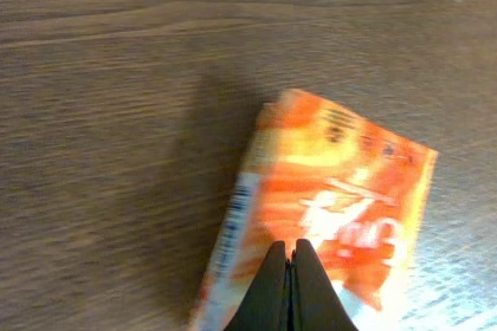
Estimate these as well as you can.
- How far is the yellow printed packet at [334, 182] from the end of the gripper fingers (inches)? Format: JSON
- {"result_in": 1.1}
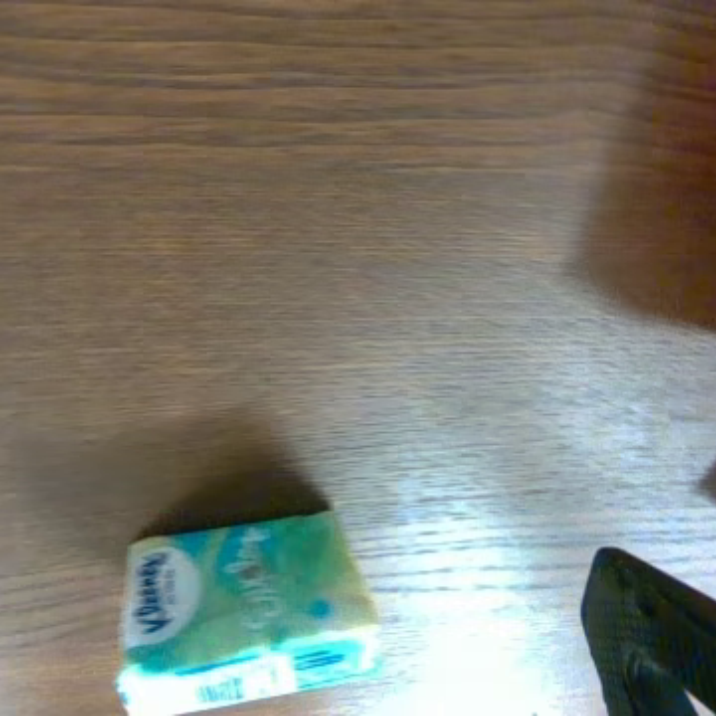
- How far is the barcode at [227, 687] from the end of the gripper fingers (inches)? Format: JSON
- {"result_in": 4.2}
